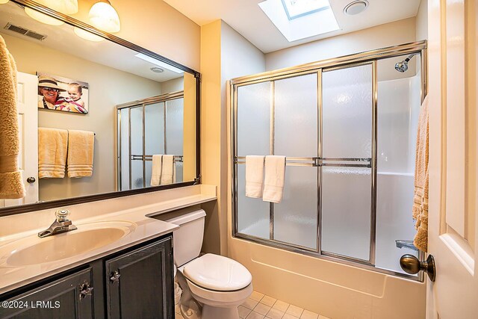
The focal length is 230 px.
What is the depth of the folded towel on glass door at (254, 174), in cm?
202.5
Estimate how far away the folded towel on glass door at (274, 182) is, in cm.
191.6
